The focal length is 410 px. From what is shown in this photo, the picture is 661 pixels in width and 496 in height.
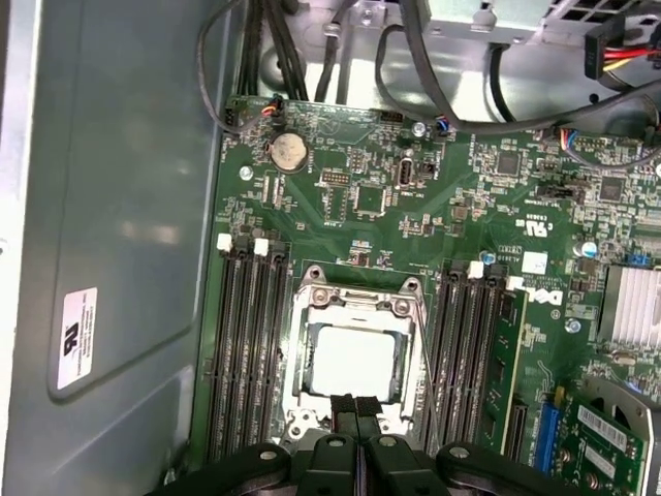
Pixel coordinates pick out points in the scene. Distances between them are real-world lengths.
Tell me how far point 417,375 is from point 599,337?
0.342 ft

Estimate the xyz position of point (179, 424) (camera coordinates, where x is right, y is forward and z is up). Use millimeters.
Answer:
(-89, 238, -100)

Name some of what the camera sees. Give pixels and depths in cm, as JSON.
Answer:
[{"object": "green board", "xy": [341, 156], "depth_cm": 23.2}, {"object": "cpu cover", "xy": [358, 302], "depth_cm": 22.9}]

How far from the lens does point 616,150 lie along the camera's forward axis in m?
0.224

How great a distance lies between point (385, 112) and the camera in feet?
0.739

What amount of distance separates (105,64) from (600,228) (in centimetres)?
24.7

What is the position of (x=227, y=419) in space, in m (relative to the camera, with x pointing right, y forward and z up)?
(-0.061, 0.240, -0.098)

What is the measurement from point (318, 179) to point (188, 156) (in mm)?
71

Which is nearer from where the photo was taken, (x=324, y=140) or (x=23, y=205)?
(x=23, y=205)

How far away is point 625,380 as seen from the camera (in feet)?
0.752

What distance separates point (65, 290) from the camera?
122mm

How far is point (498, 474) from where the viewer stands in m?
0.098

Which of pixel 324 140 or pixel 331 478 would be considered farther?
pixel 324 140

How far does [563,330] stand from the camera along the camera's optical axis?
0.230 meters

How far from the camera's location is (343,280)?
0.235 meters

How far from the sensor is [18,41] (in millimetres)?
88

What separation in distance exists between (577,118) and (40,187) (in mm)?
237

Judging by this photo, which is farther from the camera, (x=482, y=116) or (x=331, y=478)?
(x=482, y=116)
